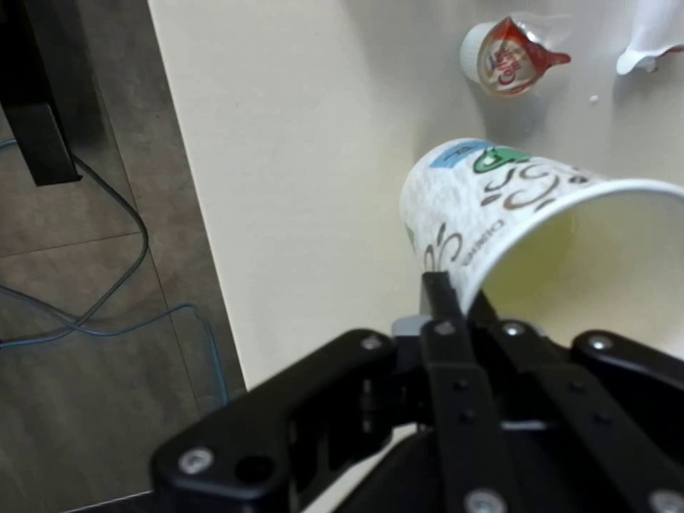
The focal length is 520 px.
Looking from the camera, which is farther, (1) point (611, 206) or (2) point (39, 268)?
(2) point (39, 268)

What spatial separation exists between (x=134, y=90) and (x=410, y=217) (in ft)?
2.98

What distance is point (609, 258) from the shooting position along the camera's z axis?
7.62 inches

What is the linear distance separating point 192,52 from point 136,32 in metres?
0.83

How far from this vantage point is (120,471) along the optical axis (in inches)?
51.79

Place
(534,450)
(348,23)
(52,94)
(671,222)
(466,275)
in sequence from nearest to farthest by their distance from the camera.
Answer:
(534,450) → (466,275) → (671,222) → (348,23) → (52,94)

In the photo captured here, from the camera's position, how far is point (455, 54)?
0.824 feet

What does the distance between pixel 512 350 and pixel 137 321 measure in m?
1.17

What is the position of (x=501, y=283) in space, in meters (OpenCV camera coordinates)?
(0.068, 0.011, 0.221)

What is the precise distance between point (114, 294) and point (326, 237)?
985mm

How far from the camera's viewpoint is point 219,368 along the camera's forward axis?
4.145 feet

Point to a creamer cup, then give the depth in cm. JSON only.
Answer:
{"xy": [508, 56], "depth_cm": 21.9}

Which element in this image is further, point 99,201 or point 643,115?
point 99,201

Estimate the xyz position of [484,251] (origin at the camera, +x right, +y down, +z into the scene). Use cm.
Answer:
(4.0, -0.1, 14.6)

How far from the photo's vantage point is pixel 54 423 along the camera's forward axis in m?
1.23

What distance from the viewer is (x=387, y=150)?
26.5cm

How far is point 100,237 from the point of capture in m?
1.08

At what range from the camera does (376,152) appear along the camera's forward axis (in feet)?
0.87
